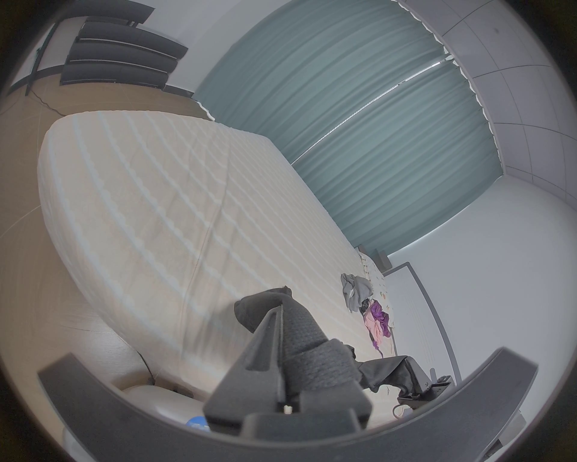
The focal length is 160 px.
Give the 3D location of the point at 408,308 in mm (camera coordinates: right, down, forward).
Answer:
(1115, 716, 1119)

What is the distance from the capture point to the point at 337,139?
141.4 centimetres

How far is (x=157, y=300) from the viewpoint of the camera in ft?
0.599

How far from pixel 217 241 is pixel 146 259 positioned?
0.504 feet

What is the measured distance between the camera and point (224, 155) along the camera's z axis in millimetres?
544

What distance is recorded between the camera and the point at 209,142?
50.8 cm

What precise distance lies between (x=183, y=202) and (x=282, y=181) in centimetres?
69.5

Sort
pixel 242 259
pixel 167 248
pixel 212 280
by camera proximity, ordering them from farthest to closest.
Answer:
pixel 242 259, pixel 212 280, pixel 167 248

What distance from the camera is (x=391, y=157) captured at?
4.443 ft

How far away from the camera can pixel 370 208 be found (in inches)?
65.40

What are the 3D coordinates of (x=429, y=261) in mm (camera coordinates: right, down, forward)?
(1550, 330, 1326)

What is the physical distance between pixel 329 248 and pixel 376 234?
4.015 feet

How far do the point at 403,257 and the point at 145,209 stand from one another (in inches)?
89.14

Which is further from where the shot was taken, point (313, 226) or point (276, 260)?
point (313, 226)

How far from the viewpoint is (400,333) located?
39.43 inches

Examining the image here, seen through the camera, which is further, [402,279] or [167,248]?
[402,279]

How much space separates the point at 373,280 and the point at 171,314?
144.0 cm

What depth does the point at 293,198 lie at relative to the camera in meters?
0.886

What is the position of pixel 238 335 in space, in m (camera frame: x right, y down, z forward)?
(-0.094, 0.197, 0.252)

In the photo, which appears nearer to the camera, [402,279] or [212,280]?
[212,280]

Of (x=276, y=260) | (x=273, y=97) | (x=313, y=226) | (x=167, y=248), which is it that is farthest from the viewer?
(x=273, y=97)

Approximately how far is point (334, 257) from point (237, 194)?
0.676 meters

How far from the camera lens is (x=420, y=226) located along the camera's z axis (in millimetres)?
1598
